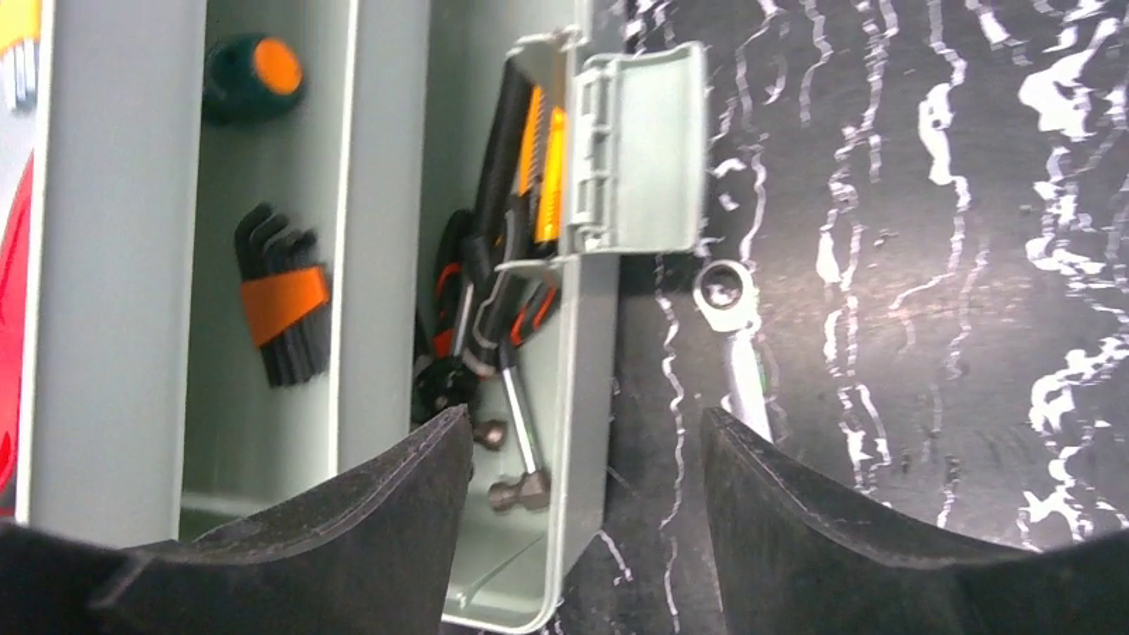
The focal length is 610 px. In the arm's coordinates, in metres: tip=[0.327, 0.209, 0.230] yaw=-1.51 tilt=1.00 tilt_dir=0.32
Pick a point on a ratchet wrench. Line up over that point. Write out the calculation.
Ratchet wrench: pixel (723, 287)
Spot straight below the gripper: (709, 399)
Offset right in the picture: about 0.010 m
Offset up in the picture: about 0.064 m
Picture right, in the arm's axes = (cos(yaw), sin(yaw)) = (cos(-1.51), sin(-1.51)) = (0.061, -0.998)
Picture up, in the arm's axes = (-sin(yaw), cos(yaw)) = (0.998, 0.061)
Move = offset right * picture right + offset up * picture up = 0.010 * (0.061, -0.998) + 0.064 * (0.998, 0.061) = (0.064, -0.006) m
New position = tip + move = (0.327, 0.209) + (0.064, -0.006) = (0.391, 0.203) m
Distance to move = sqrt(0.064^2 + (-0.006)^2) = 0.064 m
Lined up before moving (within 0.02 m)? 0.064 >= 0.02, so no
